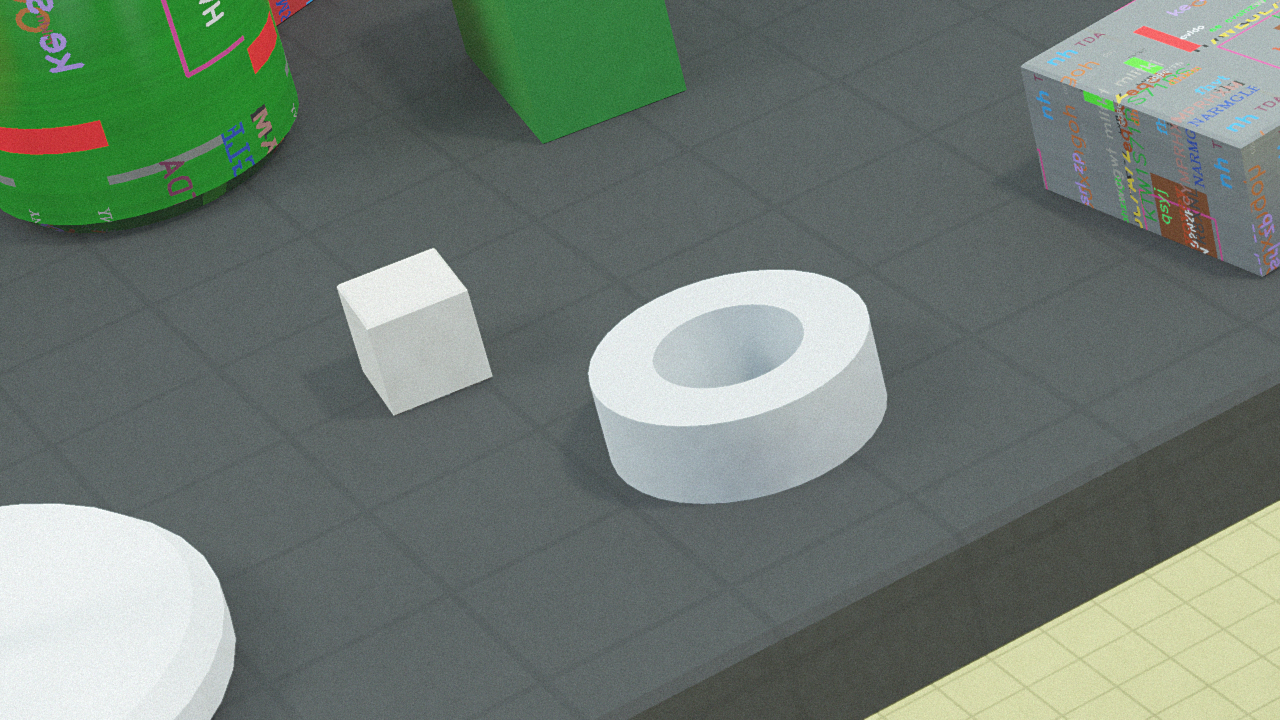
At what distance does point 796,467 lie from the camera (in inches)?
30.57

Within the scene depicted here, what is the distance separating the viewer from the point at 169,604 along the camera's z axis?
0.760 m

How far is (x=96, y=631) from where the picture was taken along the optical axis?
0.758 m

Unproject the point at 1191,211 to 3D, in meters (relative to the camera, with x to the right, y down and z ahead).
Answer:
(0.117, -0.031, 0.815)

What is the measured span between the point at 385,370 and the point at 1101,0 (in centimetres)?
21.3

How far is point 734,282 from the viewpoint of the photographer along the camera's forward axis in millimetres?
816

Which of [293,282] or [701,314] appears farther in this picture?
[293,282]

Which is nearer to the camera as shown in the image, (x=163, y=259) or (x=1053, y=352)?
(x=1053, y=352)

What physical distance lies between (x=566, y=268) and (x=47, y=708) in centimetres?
19.1

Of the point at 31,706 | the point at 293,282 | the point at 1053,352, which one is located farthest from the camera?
the point at 293,282

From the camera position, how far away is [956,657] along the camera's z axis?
2.493ft

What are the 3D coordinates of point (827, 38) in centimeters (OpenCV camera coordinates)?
(4.6, -7.9, 94.8)

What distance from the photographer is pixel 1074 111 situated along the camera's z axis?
83.3cm

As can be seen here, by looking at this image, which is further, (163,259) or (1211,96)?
(163,259)

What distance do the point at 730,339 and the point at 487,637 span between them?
9.4 cm

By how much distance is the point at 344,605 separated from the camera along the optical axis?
0.779m

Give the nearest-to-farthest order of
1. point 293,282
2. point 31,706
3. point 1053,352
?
point 31,706, point 1053,352, point 293,282

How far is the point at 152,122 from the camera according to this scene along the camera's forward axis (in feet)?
3.043

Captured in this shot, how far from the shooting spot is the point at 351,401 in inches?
33.43

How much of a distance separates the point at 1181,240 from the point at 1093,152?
0.094ft

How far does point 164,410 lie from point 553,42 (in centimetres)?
13.6

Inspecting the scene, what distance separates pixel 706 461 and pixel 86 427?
0.166m

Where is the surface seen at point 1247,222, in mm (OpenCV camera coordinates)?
(126, -29, 800)
